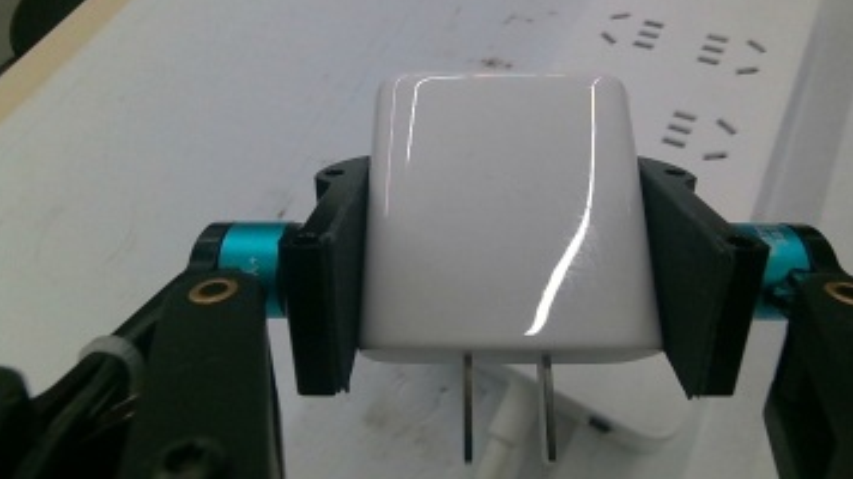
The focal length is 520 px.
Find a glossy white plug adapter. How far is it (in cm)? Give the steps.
Pixel: (506, 257)
Edges: (367, 244), (645, 244)
Size in pixels = 645 - 367 = 278 px
True size ≈ 4.7 cm
Distance = focal length * true size / size in pixels = 520 * 4.7 / 278 = 8.8 cm
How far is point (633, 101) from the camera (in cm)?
19.6
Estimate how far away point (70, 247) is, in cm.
25.1
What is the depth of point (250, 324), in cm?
6.3
